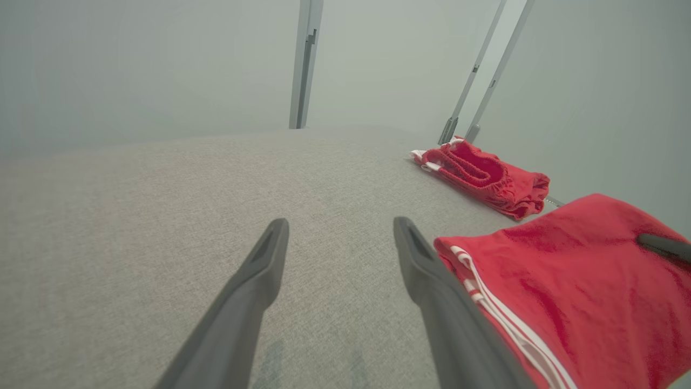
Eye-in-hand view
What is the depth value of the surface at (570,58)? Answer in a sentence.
From the lens, the surface at (570,58) is about 95.7 cm away.

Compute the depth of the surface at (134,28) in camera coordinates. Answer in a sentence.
The estimated depth of the surface at (134,28) from the camera is 43.7 cm.

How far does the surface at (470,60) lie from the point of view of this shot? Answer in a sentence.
From the lens, the surface at (470,60) is about 115.1 cm away.

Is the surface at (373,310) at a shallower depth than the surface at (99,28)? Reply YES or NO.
YES.

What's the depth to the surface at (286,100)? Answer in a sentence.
The surface at (286,100) has a depth from the camera of 71.5 cm.

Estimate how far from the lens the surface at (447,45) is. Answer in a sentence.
The z-distance from the camera to the surface at (447,45) is 101.0 cm.

